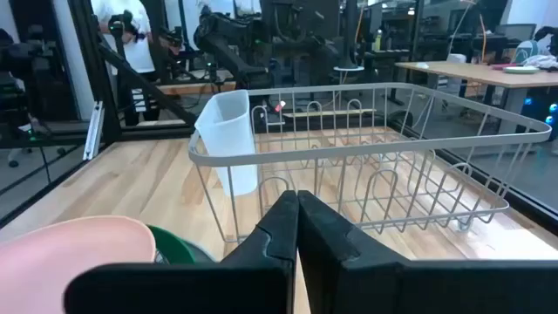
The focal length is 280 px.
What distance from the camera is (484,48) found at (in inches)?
128.28

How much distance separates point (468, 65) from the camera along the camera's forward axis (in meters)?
2.932

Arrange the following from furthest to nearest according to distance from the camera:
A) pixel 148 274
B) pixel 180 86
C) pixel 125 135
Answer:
pixel 180 86 > pixel 125 135 > pixel 148 274

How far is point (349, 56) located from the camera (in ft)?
11.759

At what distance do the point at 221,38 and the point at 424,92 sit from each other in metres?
0.547

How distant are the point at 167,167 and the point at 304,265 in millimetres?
532

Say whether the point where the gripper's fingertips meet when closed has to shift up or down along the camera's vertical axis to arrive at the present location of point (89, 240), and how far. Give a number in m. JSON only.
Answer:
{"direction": "down", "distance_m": 0.070}

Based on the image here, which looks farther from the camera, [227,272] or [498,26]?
[498,26]

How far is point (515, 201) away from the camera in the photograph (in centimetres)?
38.7

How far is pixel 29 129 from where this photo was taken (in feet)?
2.309

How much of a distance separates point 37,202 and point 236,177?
361 millimetres

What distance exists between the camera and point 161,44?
2040mm

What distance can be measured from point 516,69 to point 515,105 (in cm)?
31.7

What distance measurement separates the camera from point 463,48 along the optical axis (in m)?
3.450

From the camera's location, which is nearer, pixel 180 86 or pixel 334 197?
pixel 334 197

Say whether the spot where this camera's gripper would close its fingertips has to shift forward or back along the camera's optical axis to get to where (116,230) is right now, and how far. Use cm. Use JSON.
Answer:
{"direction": "forward", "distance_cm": 17.8}

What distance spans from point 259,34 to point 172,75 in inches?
67.60

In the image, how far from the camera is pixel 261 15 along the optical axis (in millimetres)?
600

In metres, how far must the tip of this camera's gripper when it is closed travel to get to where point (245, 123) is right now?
0.232

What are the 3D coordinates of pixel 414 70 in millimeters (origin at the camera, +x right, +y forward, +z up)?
(1467, 3027, 907)

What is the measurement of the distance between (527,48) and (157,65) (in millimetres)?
3388

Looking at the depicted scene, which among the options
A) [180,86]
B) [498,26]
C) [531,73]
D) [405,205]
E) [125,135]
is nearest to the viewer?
[405,205]

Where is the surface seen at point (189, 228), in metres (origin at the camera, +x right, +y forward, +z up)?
(-0.119, 0.382, -0.099)

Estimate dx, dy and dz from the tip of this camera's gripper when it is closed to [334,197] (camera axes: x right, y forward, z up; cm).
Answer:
(7.7, 33.0, -4.7)

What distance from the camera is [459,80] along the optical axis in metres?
2.467

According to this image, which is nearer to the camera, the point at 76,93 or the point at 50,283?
the point at 50,283

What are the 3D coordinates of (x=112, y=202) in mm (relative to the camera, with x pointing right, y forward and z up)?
(-264, 450, -76)
